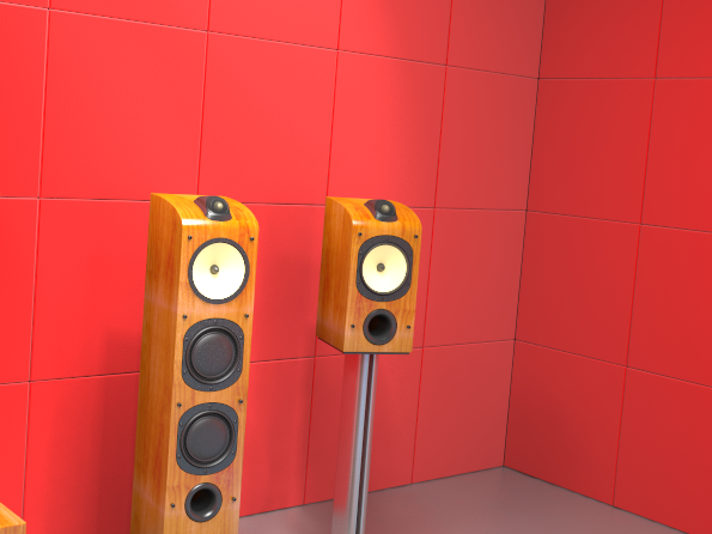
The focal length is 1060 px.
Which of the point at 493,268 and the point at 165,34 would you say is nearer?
the point at 165,34

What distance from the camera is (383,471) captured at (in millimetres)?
3781

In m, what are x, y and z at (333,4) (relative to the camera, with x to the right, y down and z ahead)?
(-0.07, -0.83, 3.35)

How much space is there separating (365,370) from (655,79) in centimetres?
154

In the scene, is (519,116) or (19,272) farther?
(519,116)

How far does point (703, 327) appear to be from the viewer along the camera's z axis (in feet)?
11.7

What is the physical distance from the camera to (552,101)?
4.00 m

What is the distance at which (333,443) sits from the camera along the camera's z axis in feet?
11.8

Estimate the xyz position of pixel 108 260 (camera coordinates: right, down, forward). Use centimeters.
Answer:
(-70, -2, 294)

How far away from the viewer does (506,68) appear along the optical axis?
3.93 m

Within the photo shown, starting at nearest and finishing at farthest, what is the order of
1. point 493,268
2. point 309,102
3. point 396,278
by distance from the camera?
point 396,278, point 309,102, point 493,268

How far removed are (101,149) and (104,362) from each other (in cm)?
60

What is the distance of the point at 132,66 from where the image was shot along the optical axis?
2.90 meters

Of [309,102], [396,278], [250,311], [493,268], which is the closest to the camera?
[250,311]

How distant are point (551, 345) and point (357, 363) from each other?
4.21ft

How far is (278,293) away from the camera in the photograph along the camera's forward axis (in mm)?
3359

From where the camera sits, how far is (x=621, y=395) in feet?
12.5

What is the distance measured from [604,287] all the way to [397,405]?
846 millimetres

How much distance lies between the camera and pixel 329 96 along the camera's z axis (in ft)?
11.1

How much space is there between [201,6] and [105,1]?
0.31 metres

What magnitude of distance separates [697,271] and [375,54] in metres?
1.28

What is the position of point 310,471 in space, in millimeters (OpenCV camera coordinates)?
(-153, 678, 3552)

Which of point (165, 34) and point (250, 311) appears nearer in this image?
point (250, 311)
